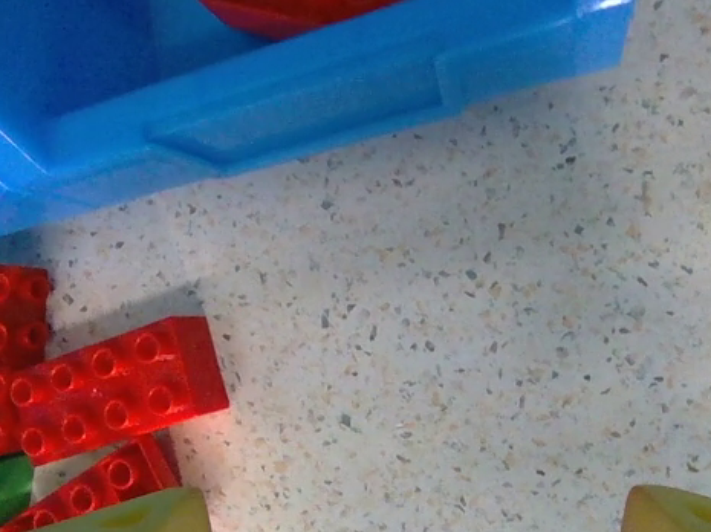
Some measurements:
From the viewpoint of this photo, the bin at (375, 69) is 13.2 centimeters away.
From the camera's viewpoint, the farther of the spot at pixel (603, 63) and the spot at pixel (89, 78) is the spot at pixel (89, 78).
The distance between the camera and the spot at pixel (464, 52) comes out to 12.7 centimeters.
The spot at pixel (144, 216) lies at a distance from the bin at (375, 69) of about 11.5 centimeters.
